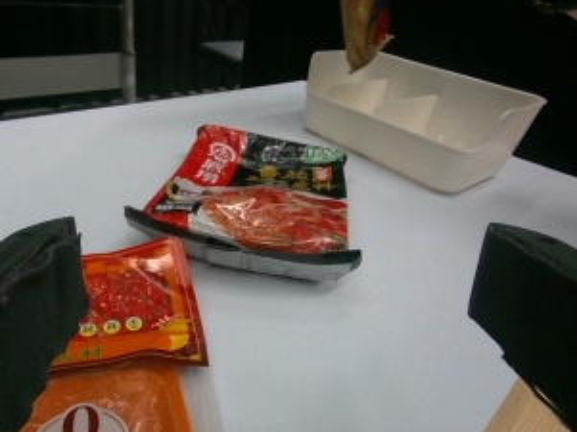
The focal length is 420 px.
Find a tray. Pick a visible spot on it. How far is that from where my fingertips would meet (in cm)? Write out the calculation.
Where the fingertips would meet: pixel (273, 250), depth ≈ 11.4 cm
Tray: pixel (445, 152), depth ≈ 39.7 cm
Forward = object depth − fingertip depth = 39.7 − 11.4 = 28.3 cm
Right of the fingertips ≈ 18.9 cm
Down from the fingertips ≈ -7.5 cm
Straight-line distance = √(forward² + right² + down²) = √(28.3² + 18.9² + (-7.5)²) = 34.8 cm
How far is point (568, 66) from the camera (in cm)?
68.6
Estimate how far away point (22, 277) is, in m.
0.07
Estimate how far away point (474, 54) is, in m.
0.83
